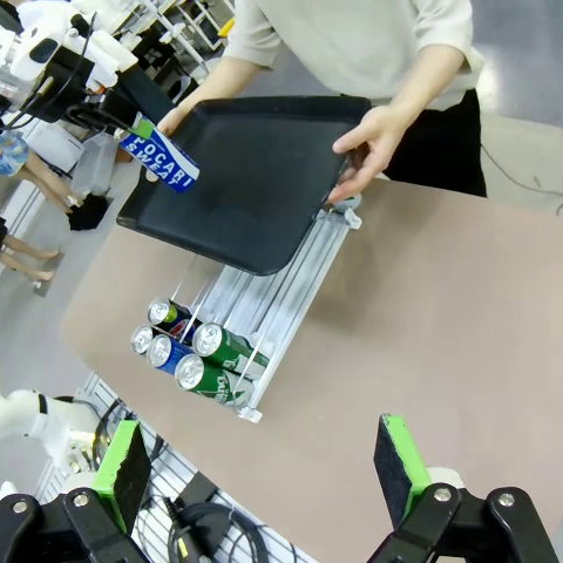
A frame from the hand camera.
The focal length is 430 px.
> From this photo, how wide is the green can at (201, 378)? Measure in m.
0.044
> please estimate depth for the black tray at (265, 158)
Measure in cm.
62.5
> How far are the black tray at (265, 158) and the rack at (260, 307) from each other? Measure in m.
0.256
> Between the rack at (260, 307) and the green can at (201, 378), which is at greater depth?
rack
